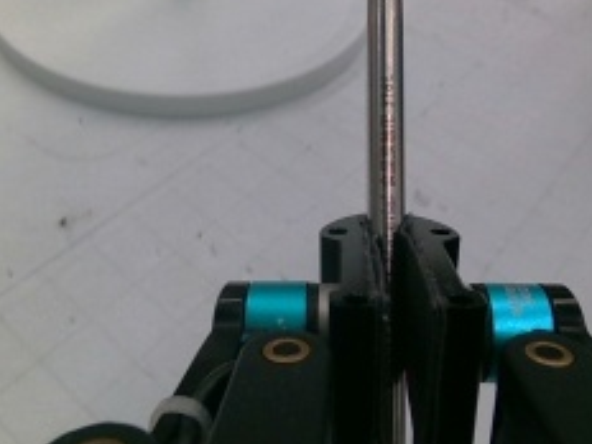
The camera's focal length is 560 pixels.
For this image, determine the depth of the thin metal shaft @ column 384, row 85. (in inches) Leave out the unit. 3.8
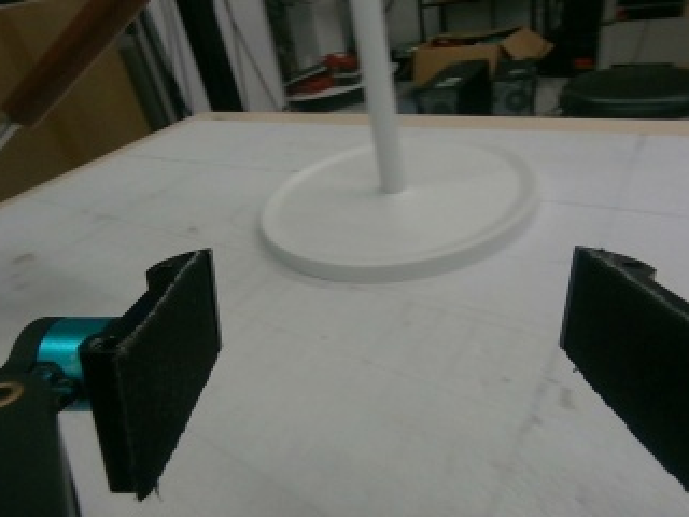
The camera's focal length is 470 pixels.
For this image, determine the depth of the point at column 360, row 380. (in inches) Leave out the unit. 8.7
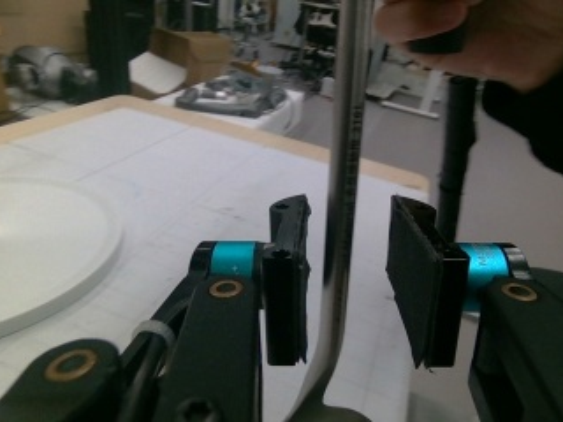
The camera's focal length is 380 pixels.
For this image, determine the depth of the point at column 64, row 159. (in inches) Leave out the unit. 18.5
